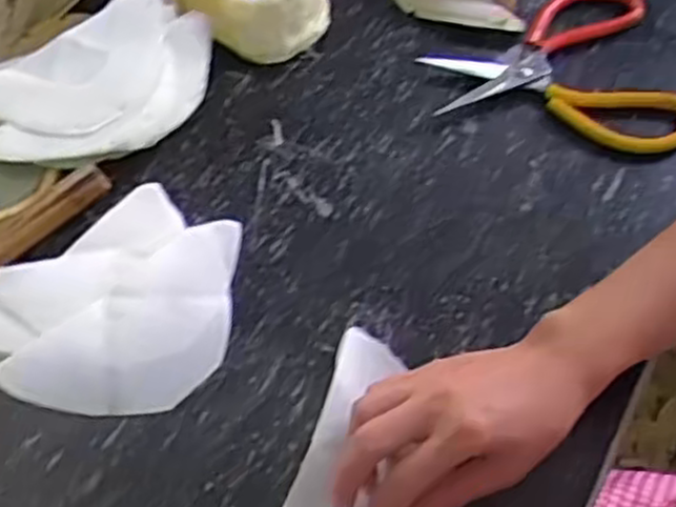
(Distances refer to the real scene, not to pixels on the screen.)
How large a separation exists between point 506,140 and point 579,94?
2.57 inches

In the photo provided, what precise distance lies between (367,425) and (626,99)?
32.6 centimetres

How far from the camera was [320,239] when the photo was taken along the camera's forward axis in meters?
0.549

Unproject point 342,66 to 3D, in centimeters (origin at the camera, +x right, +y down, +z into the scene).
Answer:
(0.3, -14.2, 63.8)

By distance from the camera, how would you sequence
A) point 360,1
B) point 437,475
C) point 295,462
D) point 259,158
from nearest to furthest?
point 437,475, point 295,462, point 259,158, point 360,1

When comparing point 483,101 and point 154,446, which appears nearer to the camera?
point 154,446

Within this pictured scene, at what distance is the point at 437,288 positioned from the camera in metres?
0.524

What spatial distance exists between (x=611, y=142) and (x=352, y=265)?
207mm

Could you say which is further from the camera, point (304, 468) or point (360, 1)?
point (360, 1)

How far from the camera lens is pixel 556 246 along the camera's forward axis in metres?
0.536

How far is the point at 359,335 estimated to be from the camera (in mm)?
503

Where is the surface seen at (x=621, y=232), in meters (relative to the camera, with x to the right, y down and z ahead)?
(0.182, -0.013, 0.538)

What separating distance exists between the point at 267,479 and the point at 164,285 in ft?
0.444

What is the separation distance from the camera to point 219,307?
1.687 feet

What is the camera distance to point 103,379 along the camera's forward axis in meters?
0.487

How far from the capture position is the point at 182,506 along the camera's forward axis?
18.01 inches

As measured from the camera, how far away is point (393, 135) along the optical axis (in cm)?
59.8

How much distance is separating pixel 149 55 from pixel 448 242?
249 millimetres

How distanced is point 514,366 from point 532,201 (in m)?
0.149

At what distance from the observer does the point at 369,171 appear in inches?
22.84

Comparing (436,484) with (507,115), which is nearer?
(436,484)

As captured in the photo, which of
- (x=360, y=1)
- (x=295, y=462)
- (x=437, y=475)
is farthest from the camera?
(x=360, y=1)

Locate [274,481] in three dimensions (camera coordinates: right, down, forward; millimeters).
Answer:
(-35, 125, 461)
